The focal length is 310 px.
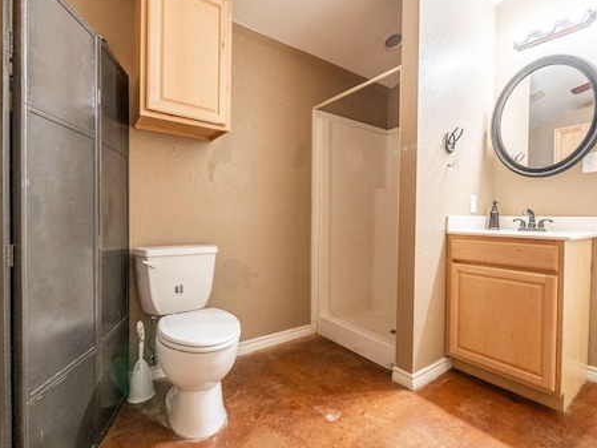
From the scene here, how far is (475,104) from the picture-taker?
6.03 ft

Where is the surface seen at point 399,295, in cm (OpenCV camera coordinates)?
(58, 40, 165)

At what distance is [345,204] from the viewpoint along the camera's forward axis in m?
2.59

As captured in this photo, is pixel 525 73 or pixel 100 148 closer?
pixel 100 148

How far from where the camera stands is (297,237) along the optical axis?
238 centimetres

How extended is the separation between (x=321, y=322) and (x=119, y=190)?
159 centimetres

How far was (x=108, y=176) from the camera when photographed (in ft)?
4.97

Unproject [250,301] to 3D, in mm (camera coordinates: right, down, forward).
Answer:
(-300, 528, 2186)

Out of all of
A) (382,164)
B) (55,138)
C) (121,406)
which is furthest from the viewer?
(382,164)

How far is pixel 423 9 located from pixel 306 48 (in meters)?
0.98

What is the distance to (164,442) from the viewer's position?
1.35 m

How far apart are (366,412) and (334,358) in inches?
23.6

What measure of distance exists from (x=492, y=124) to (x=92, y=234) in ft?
7.57

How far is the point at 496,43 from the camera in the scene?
1.96 m

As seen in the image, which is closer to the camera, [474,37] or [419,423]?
[419,423]

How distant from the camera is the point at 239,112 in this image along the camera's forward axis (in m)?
2.11

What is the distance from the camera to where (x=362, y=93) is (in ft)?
8.77

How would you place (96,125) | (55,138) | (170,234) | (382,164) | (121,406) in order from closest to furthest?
(55,138), (96,125), (121,406), (170,234), (382,164)

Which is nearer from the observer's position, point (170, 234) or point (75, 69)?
point (75, 69)

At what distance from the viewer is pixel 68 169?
3.91 feet

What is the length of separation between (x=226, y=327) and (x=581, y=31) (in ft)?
8.25

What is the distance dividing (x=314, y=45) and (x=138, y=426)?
2.48 meters

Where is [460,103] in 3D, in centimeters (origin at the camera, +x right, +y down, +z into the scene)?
(101, -74, 174)
